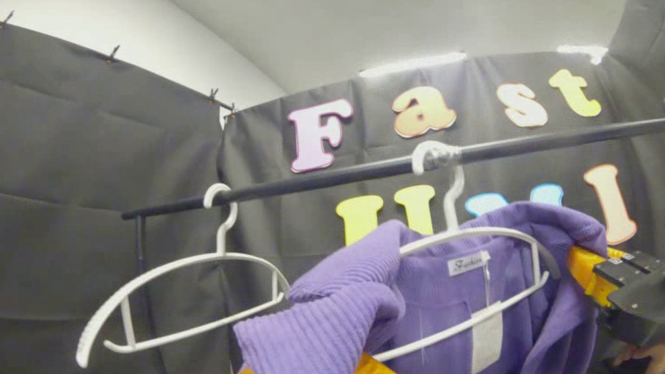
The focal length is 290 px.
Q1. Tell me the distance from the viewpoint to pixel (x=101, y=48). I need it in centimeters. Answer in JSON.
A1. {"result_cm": 90}

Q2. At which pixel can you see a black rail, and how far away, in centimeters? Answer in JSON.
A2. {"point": [360, 174], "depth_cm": 29}

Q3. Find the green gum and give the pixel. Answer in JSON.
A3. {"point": null}

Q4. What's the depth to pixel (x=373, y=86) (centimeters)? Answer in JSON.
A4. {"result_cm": 122}

